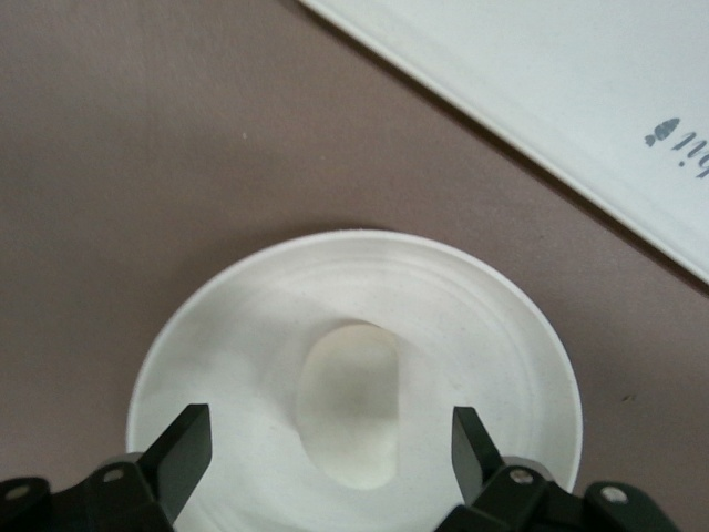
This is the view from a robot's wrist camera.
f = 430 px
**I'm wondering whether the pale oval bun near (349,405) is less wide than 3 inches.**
Yes

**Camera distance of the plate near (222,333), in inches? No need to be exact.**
The plate near (222,333) sits about 7 inches away.

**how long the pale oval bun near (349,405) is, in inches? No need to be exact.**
I'd guess 3 inches.

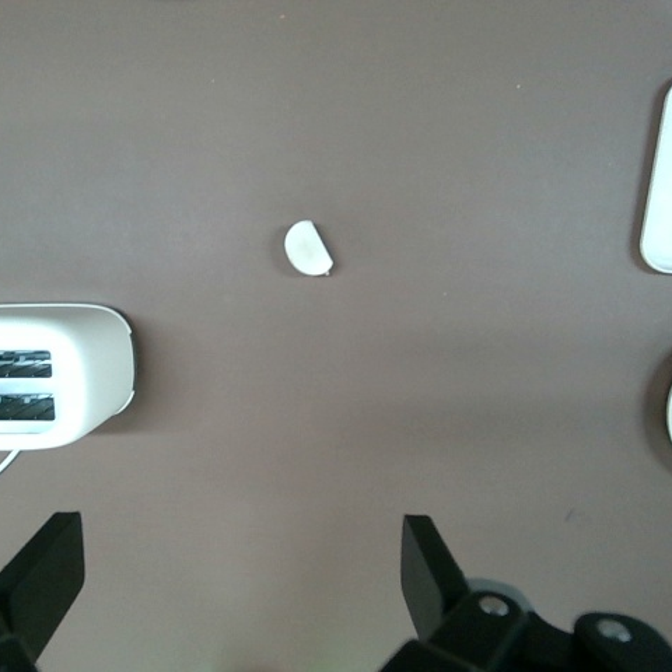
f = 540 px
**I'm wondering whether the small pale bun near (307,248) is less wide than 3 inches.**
Yes

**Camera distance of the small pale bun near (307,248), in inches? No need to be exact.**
The small pale bun near (307,248) sits about 24 inches away.

